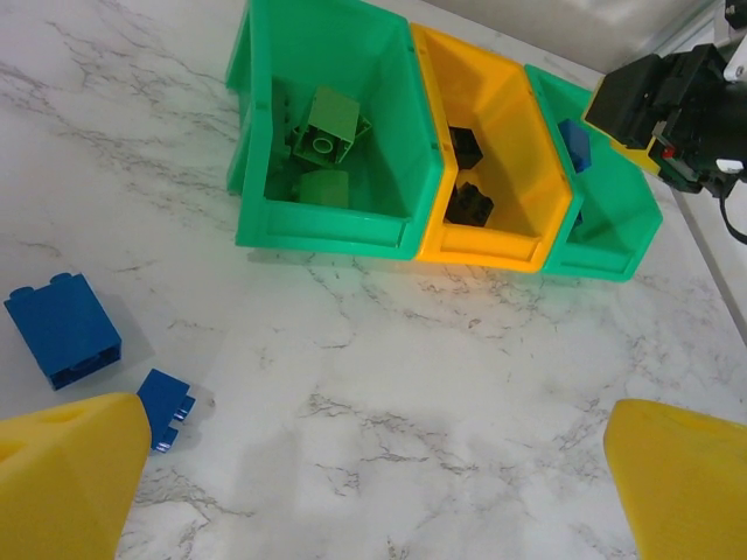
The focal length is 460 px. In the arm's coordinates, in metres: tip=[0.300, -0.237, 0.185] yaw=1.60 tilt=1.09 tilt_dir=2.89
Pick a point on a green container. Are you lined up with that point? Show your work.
Green container: pixel (351, 47)
Spot straight below the gripper: (213, 479)
Gap right in the picture ≈ 0.038 m
Gap up in the picture ≈ 0.300 m
Picture right, in the arm's axes = (cos(yaw), sin(yaw)) = (cos(1.60), sin(1.60)) = (-0.029, 1.000)
Picture up, in the arm's axes = (-sin(yaw), cos(yaw)) = (-1.000, -0.029)
Move = gap right × picture right + gap up × picture up = 0.038 × (-0.029, 1.000) + 0.300 × (-1.000, -0.029) = (-0.301, 0.029) m
New position = tip + move = (0.300, -0.237) + (-0.301, 0.029) = (-0.001, -0.208) m
Length of the move = √((-0.301)² + 0.029²) = 0.302 m
Lined up (within 0.02 m)? 0.302 ≥ 0.02, so no
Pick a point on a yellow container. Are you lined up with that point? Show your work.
Yellow container: pixel (479, 90)
Spot straight below the gripper: (213, 479)
Gap right in the picture ≈ 0.163 m
Gap up in the picture ≈ 0.325 m
Picture right, in the arm's axes = (cos(yaw), sin(yaw)) = (cos(1.60), sin(1.60)) = (-0.029, 1.000)
Picture up, in the arm's axes = (-sin(yaw), cos(yaw)) = (-1.000, -0.029)
Move = gap right × picture right + gap up × picture up = 0.163 × (-0.029, 1.000) + 0.325 × (-1.000, -0.029) = (-0.330, 0.154) m
New position = tip + move = (0.300, -0.237) + (-0.330, 0.154) = (-0.030, -0.083) m
Length of the move = √((-0.330)² + 0.154²) = 0.364 m
Lined up (within 0.02 m)? 0.364 ≥ 0.02, so no
